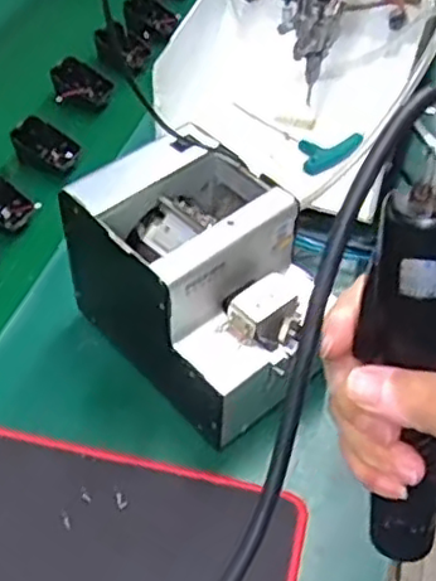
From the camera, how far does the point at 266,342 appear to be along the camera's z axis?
1.754 feet

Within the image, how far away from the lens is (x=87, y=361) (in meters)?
0.63

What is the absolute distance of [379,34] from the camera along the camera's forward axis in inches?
29.79

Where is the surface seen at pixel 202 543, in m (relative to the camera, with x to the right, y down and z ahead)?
(-0.011, 0.176, 0.534)

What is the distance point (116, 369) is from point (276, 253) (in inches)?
6.39

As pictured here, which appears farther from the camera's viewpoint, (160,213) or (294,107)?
(294,107)

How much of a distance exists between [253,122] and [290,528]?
42.8 cm

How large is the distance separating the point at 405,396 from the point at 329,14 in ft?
1.37

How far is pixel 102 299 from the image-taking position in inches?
24.00

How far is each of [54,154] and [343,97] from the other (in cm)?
30.5

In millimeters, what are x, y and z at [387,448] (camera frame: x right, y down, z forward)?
(77, 72, 352)

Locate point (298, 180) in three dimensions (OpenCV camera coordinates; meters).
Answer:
(0.078, -0.108, 0.752)

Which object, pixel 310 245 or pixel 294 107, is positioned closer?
pixel 310 245

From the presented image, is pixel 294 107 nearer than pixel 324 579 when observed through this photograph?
No

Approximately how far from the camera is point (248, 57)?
788 millimetres

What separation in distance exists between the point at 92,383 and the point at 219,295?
0.14 meters

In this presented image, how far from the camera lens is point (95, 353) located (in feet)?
2.08

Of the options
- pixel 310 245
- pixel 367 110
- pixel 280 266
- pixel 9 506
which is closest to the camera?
pixel 9 506

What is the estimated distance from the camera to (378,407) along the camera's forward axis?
12.93 inches

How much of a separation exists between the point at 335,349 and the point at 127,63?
655 millimetres

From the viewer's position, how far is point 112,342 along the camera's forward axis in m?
0.63

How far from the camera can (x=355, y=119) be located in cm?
80.1

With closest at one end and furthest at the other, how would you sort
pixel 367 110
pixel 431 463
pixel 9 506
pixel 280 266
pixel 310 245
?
pixel 431 463, pixel 9 506, pixel 280 266, pixel 310 245, pixel 367 110
